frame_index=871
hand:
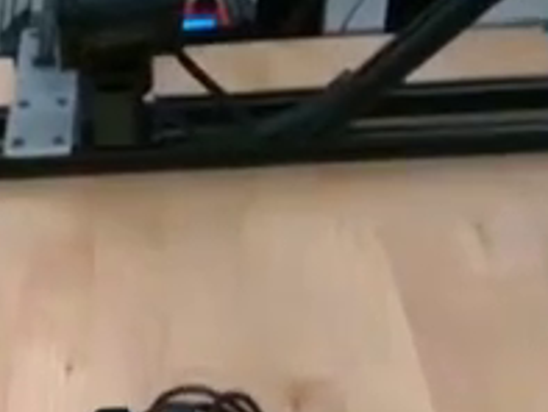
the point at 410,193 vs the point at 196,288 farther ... point at 410,193
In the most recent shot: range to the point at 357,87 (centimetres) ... 66.3
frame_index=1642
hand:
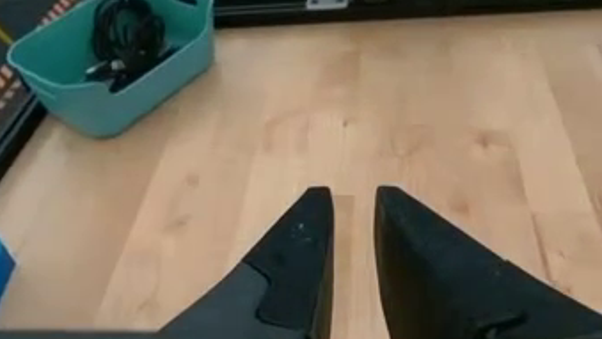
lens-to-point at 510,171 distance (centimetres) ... 48.7
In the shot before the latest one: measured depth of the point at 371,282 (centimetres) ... 58.5
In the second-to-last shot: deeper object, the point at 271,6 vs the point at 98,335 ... point at 271,6
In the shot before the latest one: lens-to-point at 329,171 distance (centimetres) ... 67.4
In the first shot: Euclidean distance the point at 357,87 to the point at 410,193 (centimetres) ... 8.1
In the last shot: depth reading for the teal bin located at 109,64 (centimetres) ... 61.0
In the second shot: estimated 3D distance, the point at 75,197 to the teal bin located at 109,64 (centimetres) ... 16.0
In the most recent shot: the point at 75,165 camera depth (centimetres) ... 56.3
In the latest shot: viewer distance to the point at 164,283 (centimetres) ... 45.2
